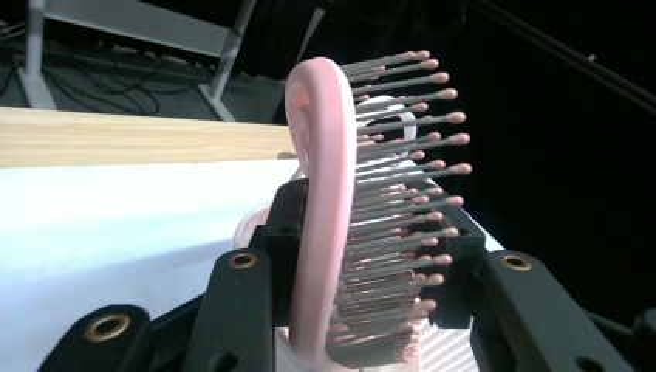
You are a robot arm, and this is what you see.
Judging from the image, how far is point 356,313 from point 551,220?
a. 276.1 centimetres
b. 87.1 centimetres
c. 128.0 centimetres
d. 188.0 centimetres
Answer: c
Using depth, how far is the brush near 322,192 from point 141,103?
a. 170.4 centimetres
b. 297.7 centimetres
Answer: a
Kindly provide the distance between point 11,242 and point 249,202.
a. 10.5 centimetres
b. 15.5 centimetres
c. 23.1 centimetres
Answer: b
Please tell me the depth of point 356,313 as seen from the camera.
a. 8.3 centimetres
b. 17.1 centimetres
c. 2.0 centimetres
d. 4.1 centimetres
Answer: a
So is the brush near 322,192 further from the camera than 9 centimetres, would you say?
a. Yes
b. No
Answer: b
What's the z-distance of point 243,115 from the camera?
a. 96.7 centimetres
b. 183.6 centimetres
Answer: b
